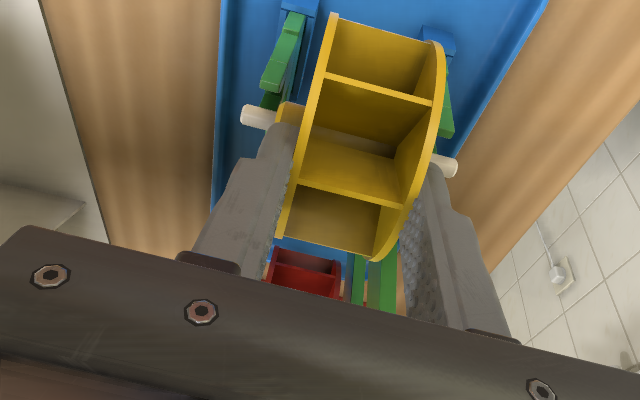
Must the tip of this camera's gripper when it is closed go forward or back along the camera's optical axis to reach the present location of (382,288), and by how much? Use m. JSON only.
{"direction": "forward", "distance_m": 0.042}

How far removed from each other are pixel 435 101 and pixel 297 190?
0.06 meters

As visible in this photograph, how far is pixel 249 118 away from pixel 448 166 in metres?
0.08

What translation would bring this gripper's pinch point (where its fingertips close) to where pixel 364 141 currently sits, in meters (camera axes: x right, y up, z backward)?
(0.006, 0.010, -0.010)

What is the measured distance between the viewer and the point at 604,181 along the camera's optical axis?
1141mm

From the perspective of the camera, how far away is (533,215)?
0.32 meters

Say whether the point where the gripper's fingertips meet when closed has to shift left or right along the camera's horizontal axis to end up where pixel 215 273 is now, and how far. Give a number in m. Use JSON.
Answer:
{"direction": "left", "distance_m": 0.027}

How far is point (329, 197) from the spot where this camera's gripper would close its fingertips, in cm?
1.7

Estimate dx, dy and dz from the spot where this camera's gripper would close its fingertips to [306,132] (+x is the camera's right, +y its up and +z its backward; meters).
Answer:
(-0.015, 0.008, 0.026)

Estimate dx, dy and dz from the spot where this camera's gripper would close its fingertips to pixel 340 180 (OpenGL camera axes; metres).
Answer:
(-0.004, -0.006, 0.015)

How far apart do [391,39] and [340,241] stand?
74 millimetres

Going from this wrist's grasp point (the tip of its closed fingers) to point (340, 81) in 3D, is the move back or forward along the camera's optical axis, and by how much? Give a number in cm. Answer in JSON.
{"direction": "back", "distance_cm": 2.4}

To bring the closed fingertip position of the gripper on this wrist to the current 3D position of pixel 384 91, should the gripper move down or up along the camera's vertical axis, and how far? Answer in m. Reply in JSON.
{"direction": "up", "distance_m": 0.021}

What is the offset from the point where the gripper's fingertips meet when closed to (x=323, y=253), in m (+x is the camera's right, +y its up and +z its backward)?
(-0.008, -0.059, -0.225)

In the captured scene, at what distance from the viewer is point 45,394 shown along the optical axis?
1.78 inches

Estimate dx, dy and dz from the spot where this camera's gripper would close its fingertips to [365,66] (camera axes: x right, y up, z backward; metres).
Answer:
(0.006, 0.036, -0.003)

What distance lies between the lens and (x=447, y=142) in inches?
10.64

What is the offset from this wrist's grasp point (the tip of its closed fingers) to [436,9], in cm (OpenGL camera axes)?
(4.9, 8.5, -6.6)

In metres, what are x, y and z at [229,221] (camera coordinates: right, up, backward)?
(-0.020, -0.005, -0.095)

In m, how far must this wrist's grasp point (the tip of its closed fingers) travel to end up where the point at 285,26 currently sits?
0.08
